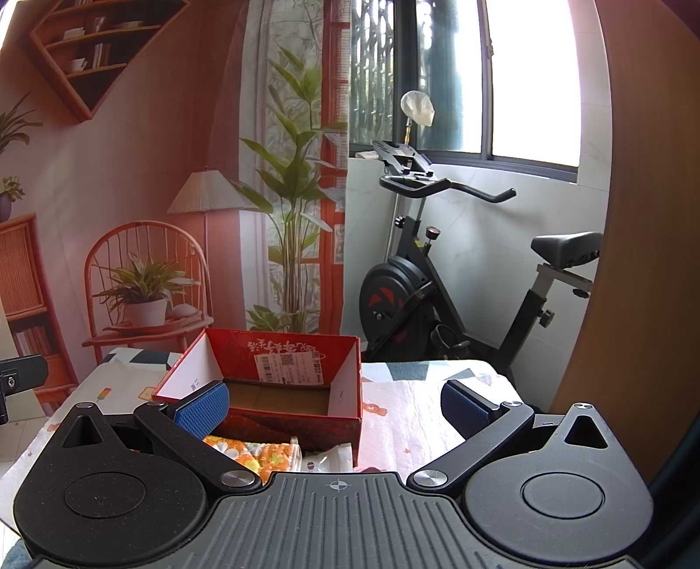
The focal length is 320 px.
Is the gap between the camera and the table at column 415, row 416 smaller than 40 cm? no
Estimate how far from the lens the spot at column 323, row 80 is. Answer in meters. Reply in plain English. The spot at column 323, row 80 has a depth from the camera of 0.927 m.
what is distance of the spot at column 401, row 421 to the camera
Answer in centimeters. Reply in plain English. The camera sees the spot at column 401, row 421 at a depth of 57.9 cm.
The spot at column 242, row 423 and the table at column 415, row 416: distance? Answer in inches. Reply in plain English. The real-world distance between the spot at column 242, row 423 and the table at column 415, row 416 is approximately 13.2 in.
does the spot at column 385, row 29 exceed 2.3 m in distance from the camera no
